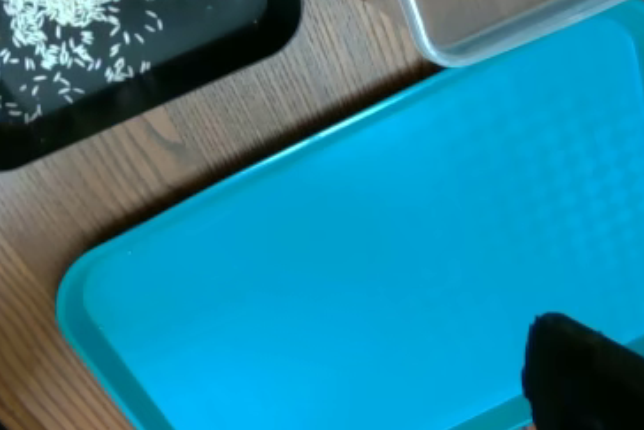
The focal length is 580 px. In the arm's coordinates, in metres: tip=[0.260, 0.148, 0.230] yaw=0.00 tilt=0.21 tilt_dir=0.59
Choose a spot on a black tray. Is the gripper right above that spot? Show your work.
Black tray: pixel (211, 43)
Spot straight below the gripper: (180, 49)
Error right in the picture ≈ 0.017 m
Error up in the picture ≈ 0.003 m
Picture right, in the arm's axes = (cos(yaw), sin(yaw)) = (cos(0.00), sin(0.00)) = (1.000, 0.000)
Picture up, in the arm's axes = (-sin(yaw), cos(yaw)) = (0.000, 1.000)
Move = error right * picture right + error up * picture up = 0.017 * (1.000, 0.000) + 0.003 * (0.000, 1.000) = (0.017, 0.003) m
New position = tip + move = (0.260, 0.148) + (0.017, 0.003) = (0.277, 0.151) m
Distance to move = sqrt(0.017^2 + 0.003^2) = 0.017 m
Lined up (within 0.02 m)? 0.017 < 0.02, so yes
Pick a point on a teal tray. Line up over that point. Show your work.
Teal tray: pixel (301, 315)
Spot straight below the gripper: (180, 49)
Error right in the picture ≈ 0.076 m
Error up in the picture ≈ -0.185 m
Picture right, in the arm's axes = (cos(yaw), sin(yaw)) = (cos(0.00), sin(0.00)) = (1.000, 0.000)
Picture up, in the arm's axes = (-sin(yaw), cos(yaw)) = (0.000, 1.000)
Move = error right * picture right + error up * picture up = 0.076 * (1.000, 0.000) + (-0.185) * (0.000, 1.000) = (0.076, -0.185) m
New position = tip + move = (0.260, 0.148) + (0.076, -0.185) = (0.336, -0.037) m
Distance to move = sqrt(0.076^2 + (-0.185)^2) = 0.200 m
Lined up to begin with (within 0.02 m)? 0.200 >= 0.02, so no
